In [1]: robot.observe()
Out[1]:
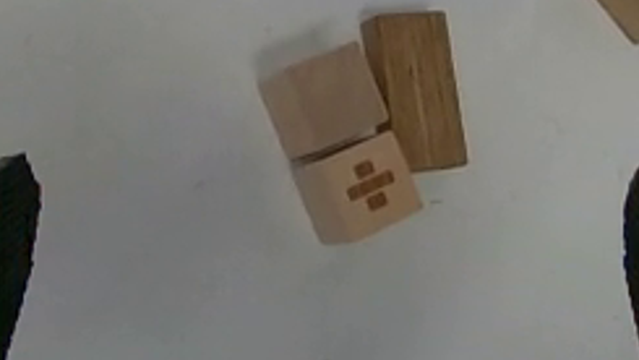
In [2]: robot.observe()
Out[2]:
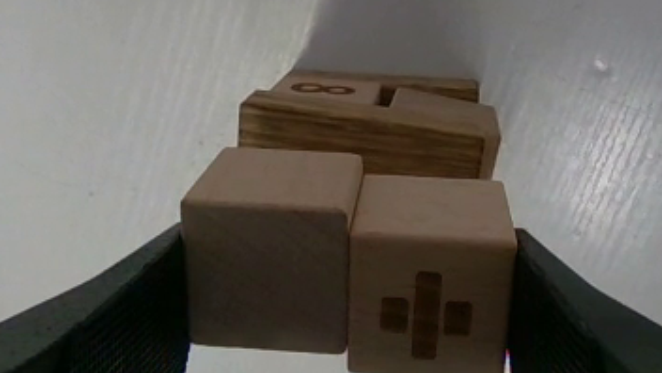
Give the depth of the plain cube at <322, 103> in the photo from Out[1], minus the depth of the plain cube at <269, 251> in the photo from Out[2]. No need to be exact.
22 centimetres
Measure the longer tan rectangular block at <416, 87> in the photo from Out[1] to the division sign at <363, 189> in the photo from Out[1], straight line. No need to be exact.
Approx. 5 centimetres
